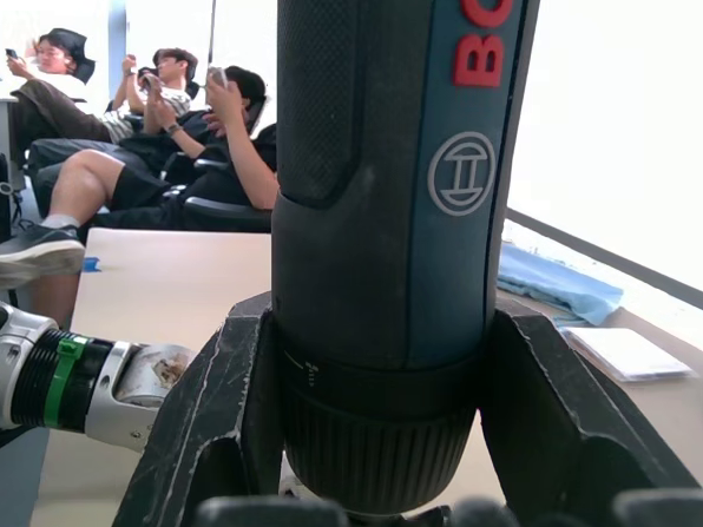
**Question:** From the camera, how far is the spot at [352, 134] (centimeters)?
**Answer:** 6.2 cm

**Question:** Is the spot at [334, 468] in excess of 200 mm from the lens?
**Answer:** No

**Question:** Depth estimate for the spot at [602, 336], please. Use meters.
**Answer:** 0.660 m

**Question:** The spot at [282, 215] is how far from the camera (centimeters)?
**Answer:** 7.4 cm

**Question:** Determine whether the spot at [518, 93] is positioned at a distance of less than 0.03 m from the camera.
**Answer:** No

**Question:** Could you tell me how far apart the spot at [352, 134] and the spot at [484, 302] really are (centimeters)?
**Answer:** 3.4 cm

